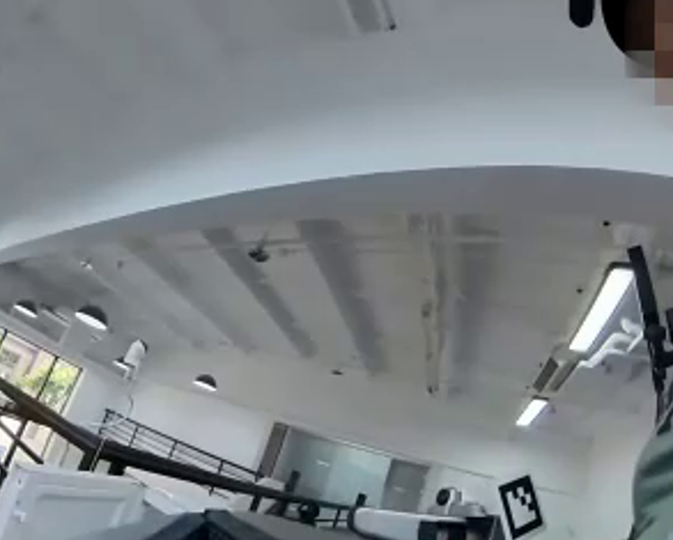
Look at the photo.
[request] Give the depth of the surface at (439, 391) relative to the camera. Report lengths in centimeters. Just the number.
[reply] 639.6
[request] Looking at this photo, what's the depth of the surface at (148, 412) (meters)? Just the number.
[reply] 5.850
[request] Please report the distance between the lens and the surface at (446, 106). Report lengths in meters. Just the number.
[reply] 1.434
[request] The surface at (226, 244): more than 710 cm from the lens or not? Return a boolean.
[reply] false
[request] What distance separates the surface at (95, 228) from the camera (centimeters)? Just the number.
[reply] 190.0
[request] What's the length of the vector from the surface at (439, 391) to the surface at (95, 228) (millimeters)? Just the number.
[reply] 6183
